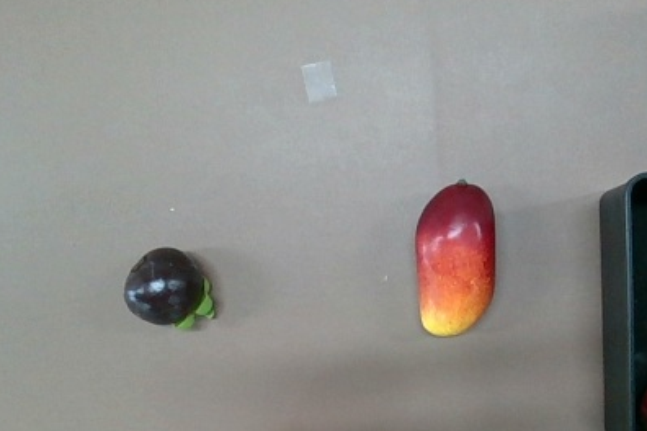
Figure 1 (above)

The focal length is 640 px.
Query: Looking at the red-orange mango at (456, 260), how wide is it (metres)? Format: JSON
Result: {"estimate_m": 0.062}
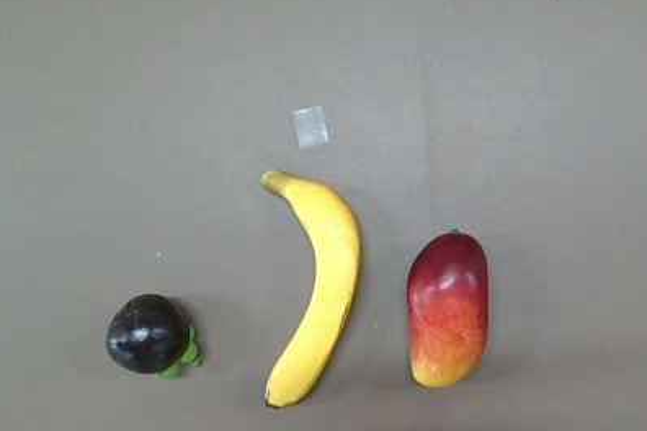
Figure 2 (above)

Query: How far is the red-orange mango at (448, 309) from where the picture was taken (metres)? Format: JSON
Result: {"estimate_m": 0.470}
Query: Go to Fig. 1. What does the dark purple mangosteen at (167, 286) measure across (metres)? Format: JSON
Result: {"estimate_m": 0.064}
